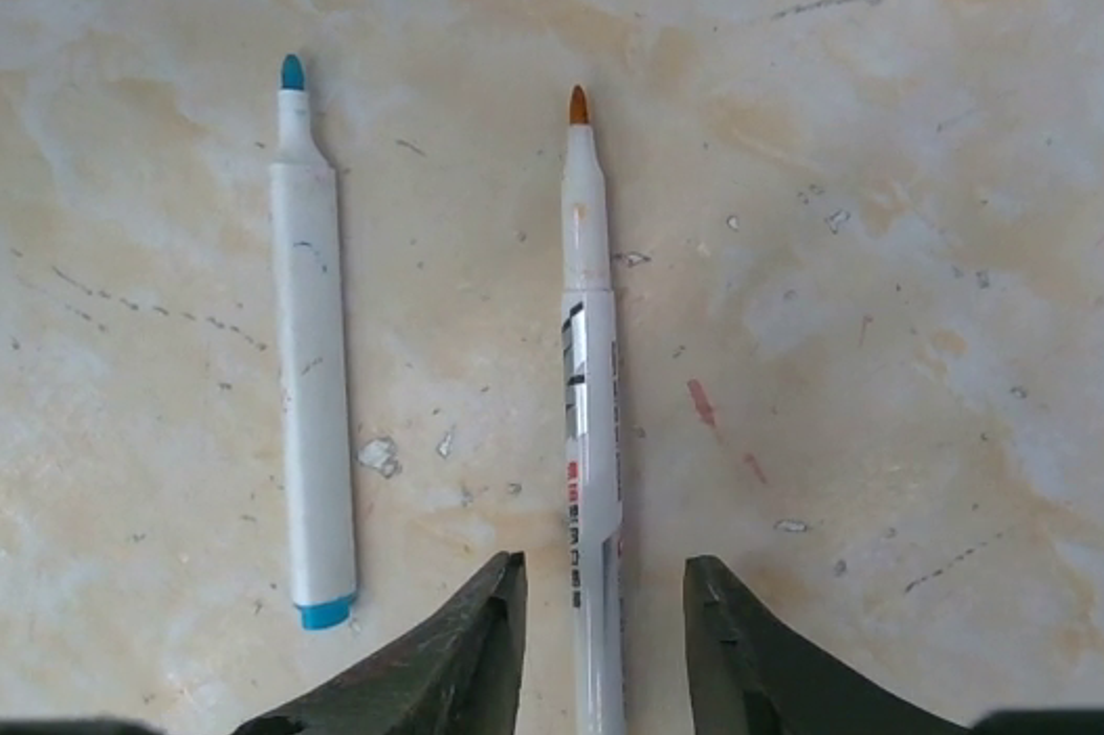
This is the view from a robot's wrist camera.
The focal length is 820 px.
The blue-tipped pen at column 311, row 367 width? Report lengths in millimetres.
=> 12 millimetres
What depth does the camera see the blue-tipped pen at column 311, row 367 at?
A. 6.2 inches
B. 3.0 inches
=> A
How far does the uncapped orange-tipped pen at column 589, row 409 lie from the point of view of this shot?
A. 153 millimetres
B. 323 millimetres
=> A
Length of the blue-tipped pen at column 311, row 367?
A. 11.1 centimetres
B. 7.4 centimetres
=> A
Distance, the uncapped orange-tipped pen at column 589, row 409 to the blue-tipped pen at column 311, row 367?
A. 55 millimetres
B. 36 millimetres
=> A
